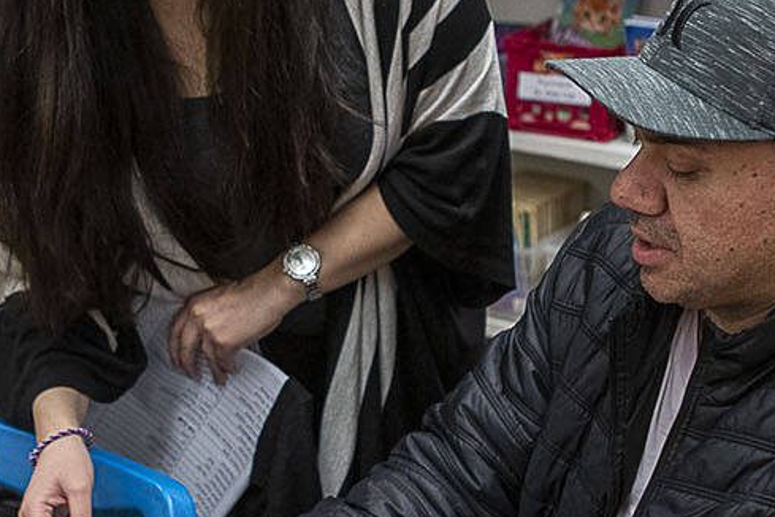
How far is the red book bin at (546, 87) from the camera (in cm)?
305.7
